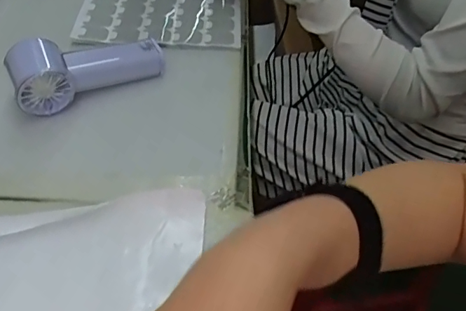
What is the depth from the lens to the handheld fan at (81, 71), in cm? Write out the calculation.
Edges: (14, 93), (159, 45)
Real size across the view ≈ 15.6 cm
Size in pixels = √((159 - 14)² + (93 - 45)²) = 153 px
Focal length ≈ 480 px
Distance from the camera = focal length × real size / size in pixels = 480 × 15.6 / 153 = 48.9 cm
